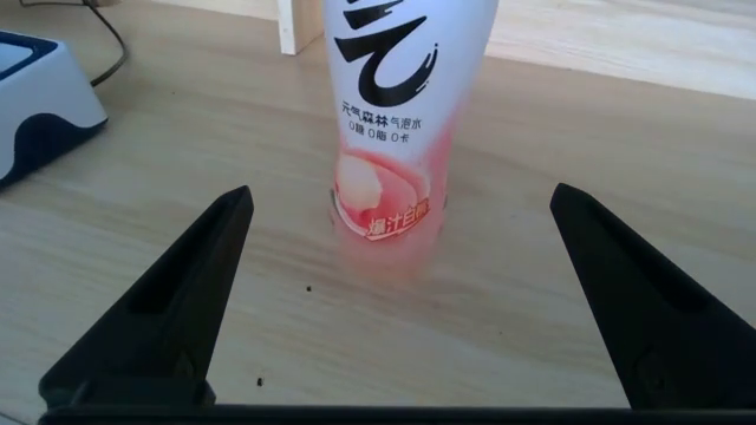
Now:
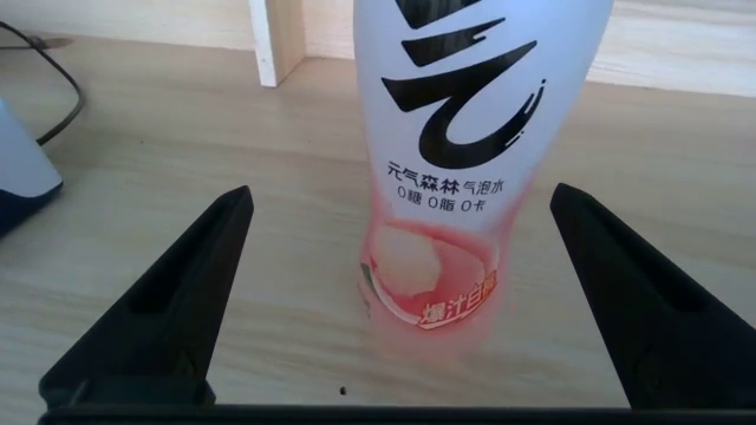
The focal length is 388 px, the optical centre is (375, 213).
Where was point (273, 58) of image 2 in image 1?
[293, 29]
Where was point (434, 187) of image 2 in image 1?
[371, 120]
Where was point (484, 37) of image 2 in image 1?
[391, 11]
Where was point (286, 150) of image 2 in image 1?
[294, 110]
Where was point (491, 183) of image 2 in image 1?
[411, 120]
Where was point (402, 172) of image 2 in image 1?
[350, 109]
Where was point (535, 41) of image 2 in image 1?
[425, 16]
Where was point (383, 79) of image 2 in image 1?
[335, 38]
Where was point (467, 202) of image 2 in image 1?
[395, 134]
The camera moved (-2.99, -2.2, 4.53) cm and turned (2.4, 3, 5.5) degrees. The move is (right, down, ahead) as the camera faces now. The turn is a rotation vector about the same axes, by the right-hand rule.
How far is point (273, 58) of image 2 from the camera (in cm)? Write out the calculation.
Same point in image 1: (293, 29)
Lens distortion: small
Corrected for the turn = (293, 29) rotated by (-2.4, -3, -5.5) degrees = (257, 56)
Shift in x = 257 - 273 = -16 px
Pixels from centre = 257 - 375 = -118 px
Depth = (focal length * move right - pixels from centre * move ahead) / shift = (388 * (-2.99) - (-118) * 4.53) / (-16) = (-1160.12 - (-534.54)) / (-16) = -625.58 / (-16) = 39.1 cm
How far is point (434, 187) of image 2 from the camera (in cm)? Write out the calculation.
Same point in image 1: (371, 120)
Lens distortion: small
Corrected for the turn = (371, 120) rotated by (-2.4, -3, -5.5) degrees = (343, 139)
Shift in x = 343 - 434 = -91 px
Pixels from centre = 343 - 375 = -32 px
Depth = (focal length * move right - pixels from centre * move ahead) / shift = (388 * (-2.99) - (-32) * 4.53) / (-91) = (-1160.12 - (-144.96)) / (-91) = -1015.16 / (-91) = 11.2 cm
